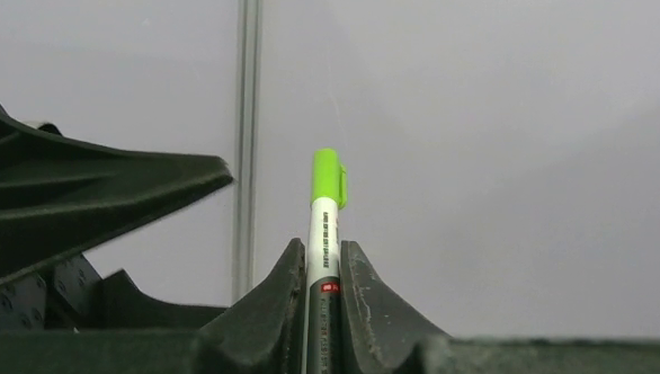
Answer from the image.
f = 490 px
Prompt: How much farther from the viewer is point column 58, row 11 than point column 267, row 288? Answer in a sentence.
Response: The distance from the camera to point column 58, row 11 exceeds that to point column 267, row 288 by 0.497m.

Prompt: Looking at this photo, is point column 151, row 291 or point column 12, row 193 farther from where the picture was taken? Answer in a sentence.
Response: For point column 151, row 291 versus point column 12, row 193, the deeper object is point column 151, row 291.

Prompt: How far is point column 29, row 205 from where the picture was taken? Answer in a sentence.
Response: Measured from the camera, point column 29, row 205 is 0.139m away.

Prompt: Depth reading at point column 160, row 5? Answer in a sentence.
Response: From where the picture was taken, point column 160, row 5 is about 0.731m away.

Prompt: How far off is point column 358, row 181 from whoever took this picture? Answer in a sentence.
Response: The scene depth at point column 358, row 181 is 0.817m.

